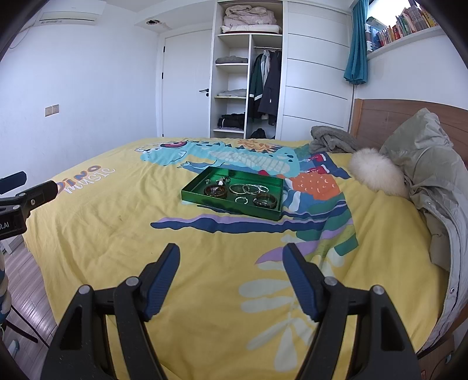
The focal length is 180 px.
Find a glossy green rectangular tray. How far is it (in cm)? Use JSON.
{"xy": [212, 173], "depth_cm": 71.7}
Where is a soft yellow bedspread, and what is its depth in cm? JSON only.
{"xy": [231, 318], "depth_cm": 24.2}
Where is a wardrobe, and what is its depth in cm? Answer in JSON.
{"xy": [311, 73], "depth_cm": 127.3}
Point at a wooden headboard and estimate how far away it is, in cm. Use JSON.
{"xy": [376, 117], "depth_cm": 81.0}
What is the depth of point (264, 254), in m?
0.370
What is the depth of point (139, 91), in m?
1.967
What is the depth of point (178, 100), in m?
2.306
